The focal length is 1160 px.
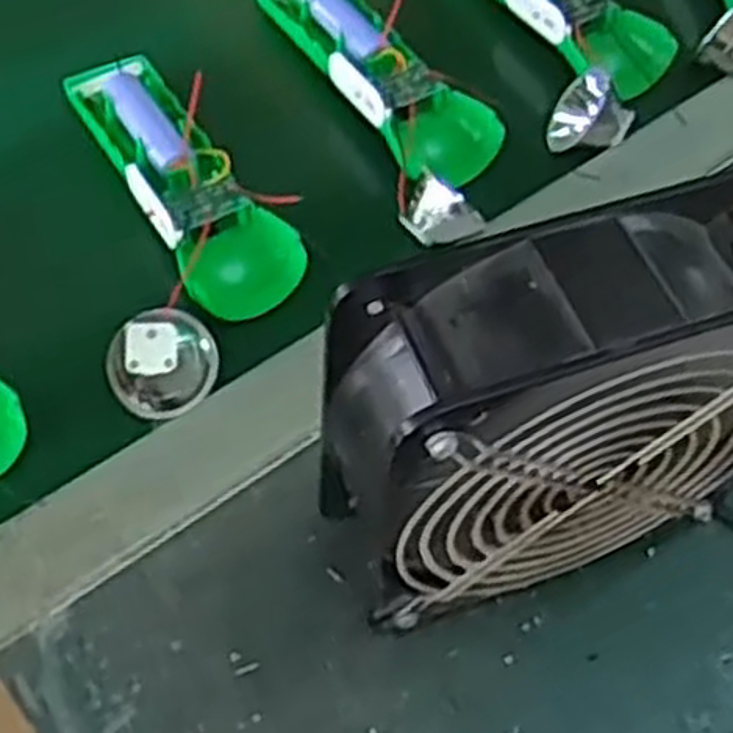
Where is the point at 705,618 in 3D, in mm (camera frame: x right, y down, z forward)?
(123, 91, 422)

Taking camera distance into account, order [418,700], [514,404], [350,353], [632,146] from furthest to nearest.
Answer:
[632,146], [418,700], [350,353], [514,404]

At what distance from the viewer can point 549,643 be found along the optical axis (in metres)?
0.414

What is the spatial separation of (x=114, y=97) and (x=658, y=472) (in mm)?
294

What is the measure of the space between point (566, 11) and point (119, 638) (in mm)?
343

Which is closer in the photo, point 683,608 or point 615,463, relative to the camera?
point 615,463

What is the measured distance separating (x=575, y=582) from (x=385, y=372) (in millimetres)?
128

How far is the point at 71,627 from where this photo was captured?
16.03 inches

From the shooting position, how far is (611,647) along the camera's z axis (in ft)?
1.360

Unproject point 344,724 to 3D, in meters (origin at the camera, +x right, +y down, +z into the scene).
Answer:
(-0.007, 0.121, 0.395)

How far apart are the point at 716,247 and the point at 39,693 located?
0.264 meters

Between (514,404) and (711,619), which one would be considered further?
(711,619)

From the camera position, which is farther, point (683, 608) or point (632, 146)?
point (632, 146)

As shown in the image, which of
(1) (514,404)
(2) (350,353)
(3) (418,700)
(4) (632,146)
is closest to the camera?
(1) (514,404)

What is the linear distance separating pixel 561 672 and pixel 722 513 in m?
0.092

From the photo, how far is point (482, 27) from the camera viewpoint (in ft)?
1.952

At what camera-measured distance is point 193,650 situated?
406mm

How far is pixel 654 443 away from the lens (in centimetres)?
35.6

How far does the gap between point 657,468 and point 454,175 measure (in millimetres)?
194

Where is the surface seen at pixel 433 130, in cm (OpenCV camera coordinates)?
(3.0, -10.6, 52.0)

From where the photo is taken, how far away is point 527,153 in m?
0.551

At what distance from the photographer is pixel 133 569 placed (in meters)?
0.421

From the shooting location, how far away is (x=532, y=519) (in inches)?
14.60
